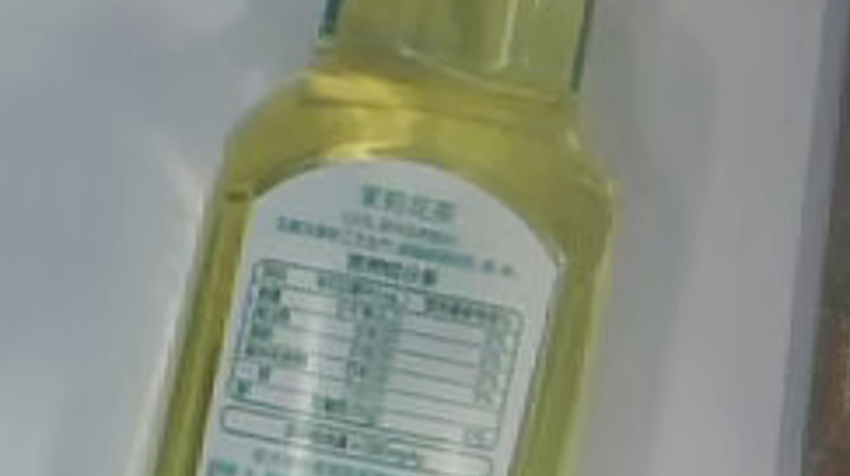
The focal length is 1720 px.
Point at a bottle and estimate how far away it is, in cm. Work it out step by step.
Location: (397, 295)
Opposite edges: (178, 340), (580, 419)
Size in pixels = √((580 − 178)² + (419 − 340)²) = 410 px
Real size ≈ 5.8 cm
Distance = focal length × real size / size in pixels = 1720 × 5.8 / 410 = 24.3 cm
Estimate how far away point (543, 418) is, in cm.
24.1
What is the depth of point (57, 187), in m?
0.296
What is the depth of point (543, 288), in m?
0.240
